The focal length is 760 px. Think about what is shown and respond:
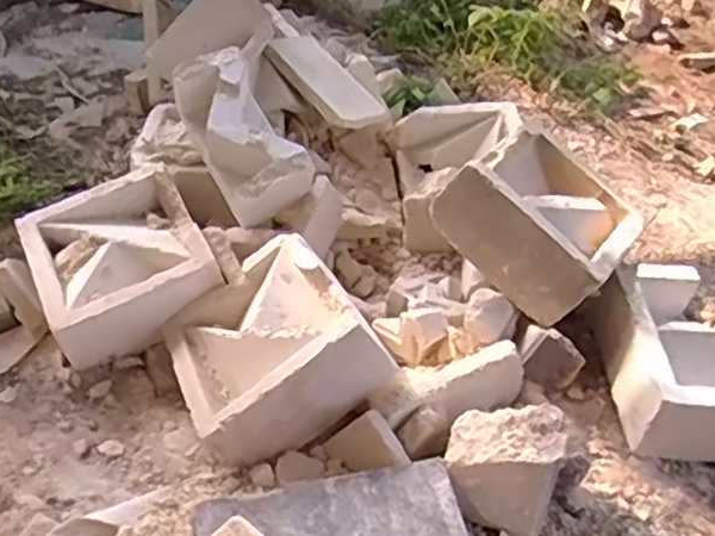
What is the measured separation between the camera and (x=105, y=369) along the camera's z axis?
889 mm

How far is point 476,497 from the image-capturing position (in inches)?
29.14

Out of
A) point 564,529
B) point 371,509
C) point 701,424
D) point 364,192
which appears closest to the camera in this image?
point 371,509

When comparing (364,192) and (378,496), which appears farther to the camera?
(364,192)

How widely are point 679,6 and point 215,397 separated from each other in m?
1.84

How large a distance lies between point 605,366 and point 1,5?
141.7 centimetres

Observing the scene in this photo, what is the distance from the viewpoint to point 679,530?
0.78 m

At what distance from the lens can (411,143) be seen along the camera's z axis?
3.827 feet

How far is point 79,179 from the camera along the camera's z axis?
3.767ft

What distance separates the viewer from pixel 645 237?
1.08 m

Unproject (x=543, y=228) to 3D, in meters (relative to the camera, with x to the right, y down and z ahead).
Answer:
(0.205, -0.044, 0.848)

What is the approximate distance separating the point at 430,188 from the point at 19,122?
731 mm

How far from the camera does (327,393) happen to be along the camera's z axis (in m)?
0.77

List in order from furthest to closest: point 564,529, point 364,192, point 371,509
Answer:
1. point 364,192
2. point 564,529
3. point 371,509

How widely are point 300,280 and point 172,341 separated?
170 mm

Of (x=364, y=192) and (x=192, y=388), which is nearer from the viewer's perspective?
(x=192, y=388)

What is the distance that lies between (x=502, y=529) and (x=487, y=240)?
31.9 cm

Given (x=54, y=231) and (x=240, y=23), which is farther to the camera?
(x=240, y=23)

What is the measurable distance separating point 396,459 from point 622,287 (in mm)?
335

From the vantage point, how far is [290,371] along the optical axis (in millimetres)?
754

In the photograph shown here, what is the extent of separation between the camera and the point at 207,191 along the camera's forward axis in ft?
3.38

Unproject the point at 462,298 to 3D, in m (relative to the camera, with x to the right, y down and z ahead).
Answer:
(0.135, 0.039, 0.981)

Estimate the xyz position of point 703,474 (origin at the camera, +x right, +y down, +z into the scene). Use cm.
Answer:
(36.9, 22.1, 83.0)
